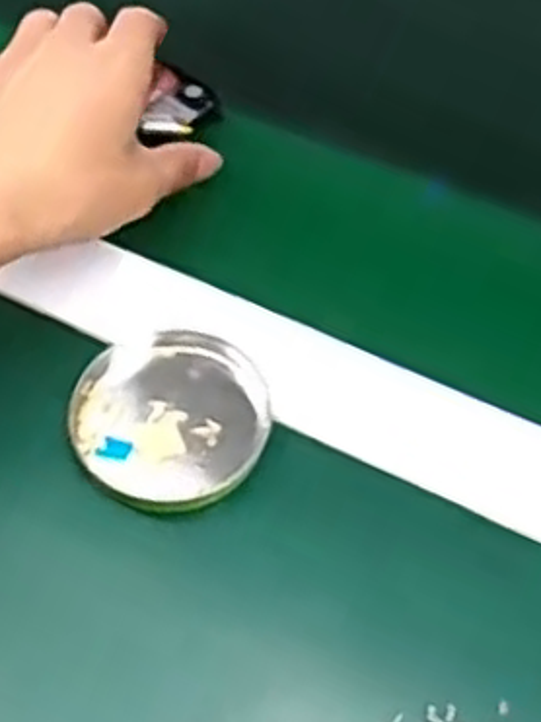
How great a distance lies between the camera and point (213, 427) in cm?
40.3

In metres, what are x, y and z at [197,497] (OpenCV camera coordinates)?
(-0.024, 0.043, 0.388)

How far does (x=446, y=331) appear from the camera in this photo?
2.704 feet

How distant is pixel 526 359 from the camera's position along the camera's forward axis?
0.793 meters

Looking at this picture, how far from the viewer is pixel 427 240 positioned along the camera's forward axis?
0.823m

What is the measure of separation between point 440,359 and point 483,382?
35 millimetres

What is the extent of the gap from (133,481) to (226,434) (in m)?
0.035

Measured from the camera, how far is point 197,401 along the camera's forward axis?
408mm

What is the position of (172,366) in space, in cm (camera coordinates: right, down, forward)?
(-3.5, 0.1, 41.5)

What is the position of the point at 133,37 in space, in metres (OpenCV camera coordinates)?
(-0.053, -0.124, 0.433)

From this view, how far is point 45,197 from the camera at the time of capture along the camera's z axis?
0.380 m

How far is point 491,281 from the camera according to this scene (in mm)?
802

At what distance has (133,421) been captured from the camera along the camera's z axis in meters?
0.403

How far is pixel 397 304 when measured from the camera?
0.840 meters
